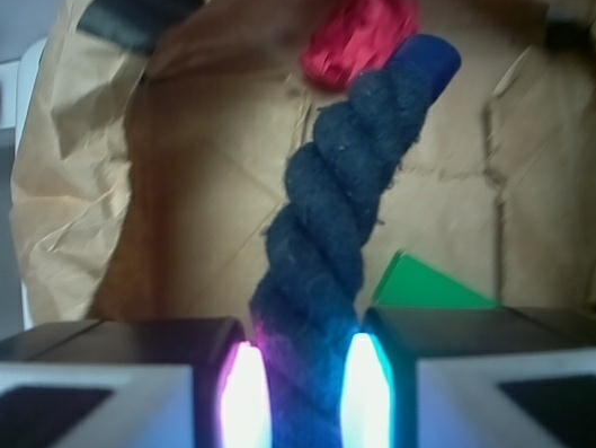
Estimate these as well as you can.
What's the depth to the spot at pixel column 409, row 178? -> Approximately 20.4 centimeters.
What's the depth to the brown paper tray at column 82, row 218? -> Approximately 10.8 centimeters.
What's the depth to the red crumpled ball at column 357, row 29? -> Approximately 17.7 centimeters.
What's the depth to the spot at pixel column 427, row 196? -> Approximately 20.3 centimeters.
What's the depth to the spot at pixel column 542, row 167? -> Approximately 19.9 centimeters.
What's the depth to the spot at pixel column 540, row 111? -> Approximately 19.8 centimeters.
